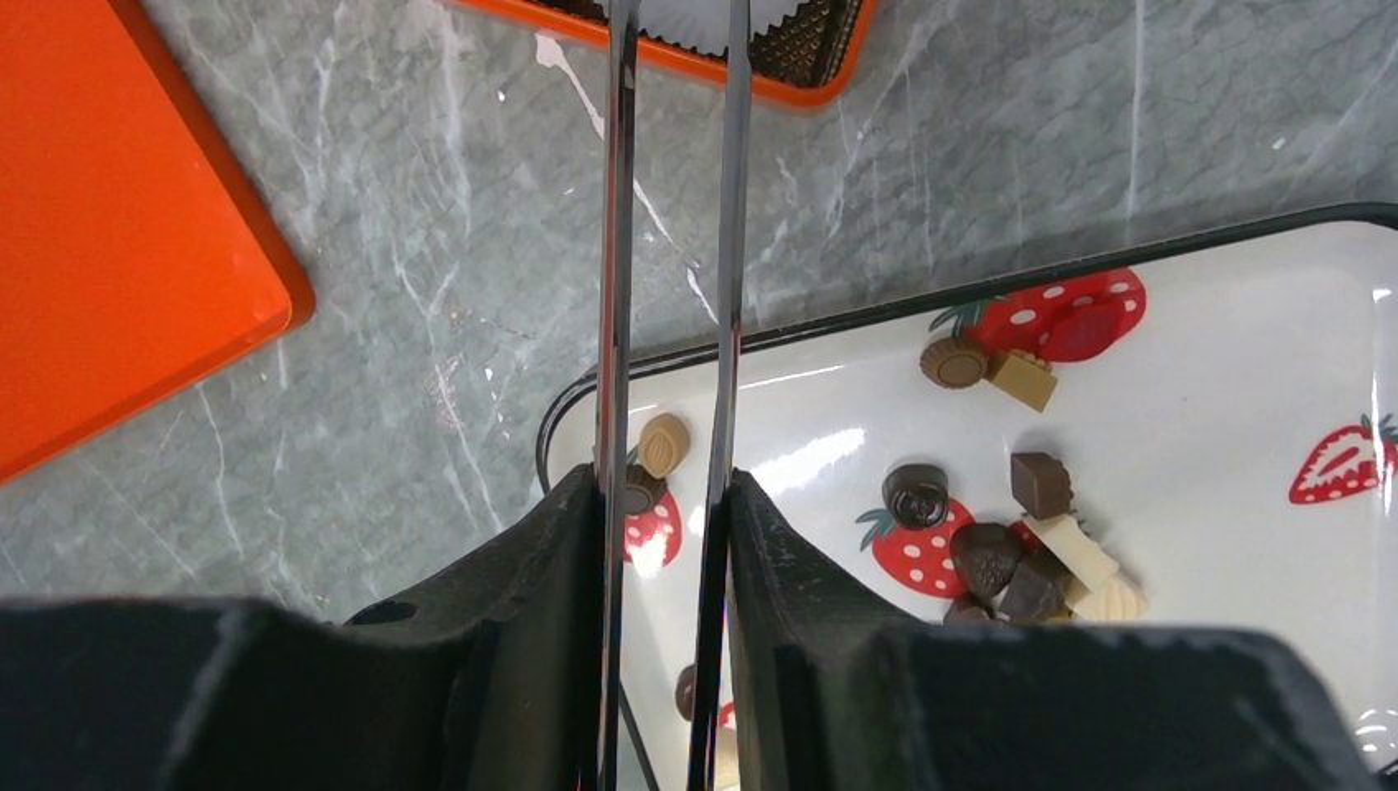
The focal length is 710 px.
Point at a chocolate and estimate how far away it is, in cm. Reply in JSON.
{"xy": [915, 485], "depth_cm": 29.7}
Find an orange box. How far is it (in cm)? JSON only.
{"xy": [152, 279], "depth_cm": 32.0}
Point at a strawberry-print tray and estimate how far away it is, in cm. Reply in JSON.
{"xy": [1215, 421], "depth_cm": 28.3}
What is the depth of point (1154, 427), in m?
0.287
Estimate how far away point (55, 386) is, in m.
0.345
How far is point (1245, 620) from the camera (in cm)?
31.0
